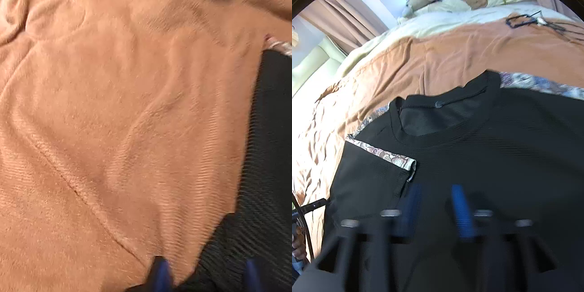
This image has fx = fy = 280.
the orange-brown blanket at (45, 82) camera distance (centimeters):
17.9
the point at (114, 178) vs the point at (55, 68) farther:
point at (55, 68)
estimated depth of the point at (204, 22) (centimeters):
20.5
